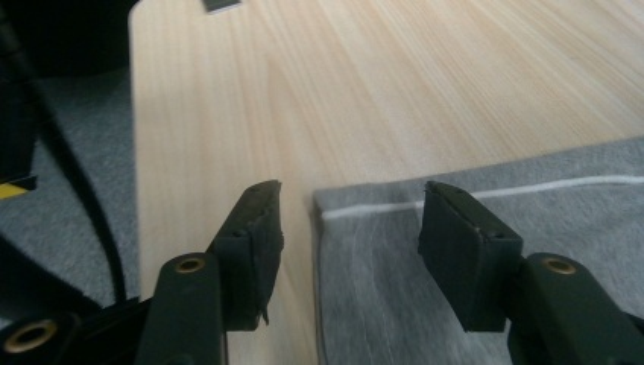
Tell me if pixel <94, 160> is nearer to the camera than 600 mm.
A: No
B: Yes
A
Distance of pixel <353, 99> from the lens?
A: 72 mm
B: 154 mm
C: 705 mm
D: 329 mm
B
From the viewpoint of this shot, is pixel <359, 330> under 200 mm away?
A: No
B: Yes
B
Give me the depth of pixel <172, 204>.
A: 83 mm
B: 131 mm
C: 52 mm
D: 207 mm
B
